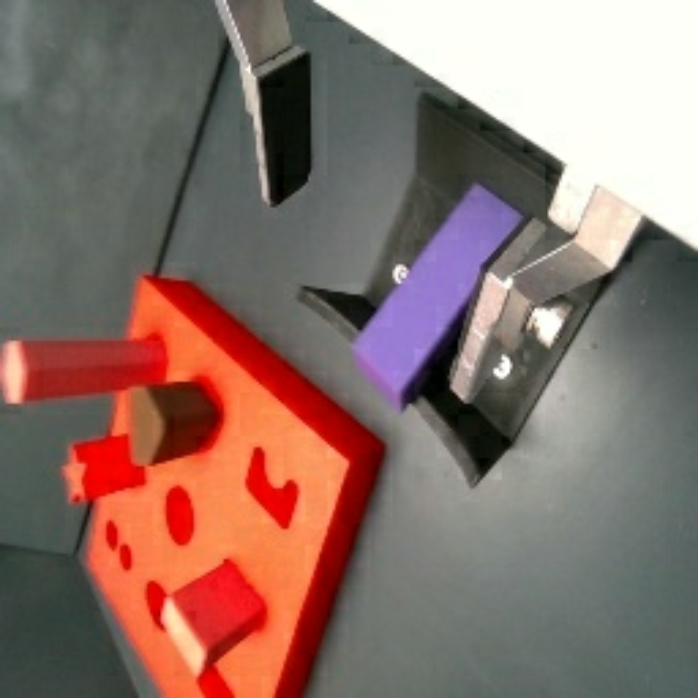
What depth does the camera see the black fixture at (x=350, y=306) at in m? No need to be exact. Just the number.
0.26
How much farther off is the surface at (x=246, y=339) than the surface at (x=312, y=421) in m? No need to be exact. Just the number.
0.07
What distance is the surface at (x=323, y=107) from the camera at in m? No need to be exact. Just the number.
0.32
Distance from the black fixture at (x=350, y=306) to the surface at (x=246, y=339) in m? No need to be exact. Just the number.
0.12
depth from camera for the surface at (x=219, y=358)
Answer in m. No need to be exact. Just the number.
0.31
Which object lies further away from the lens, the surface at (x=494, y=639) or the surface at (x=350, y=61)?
surface at (x=350, y=61)
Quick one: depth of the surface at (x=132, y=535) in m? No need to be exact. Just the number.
0.37
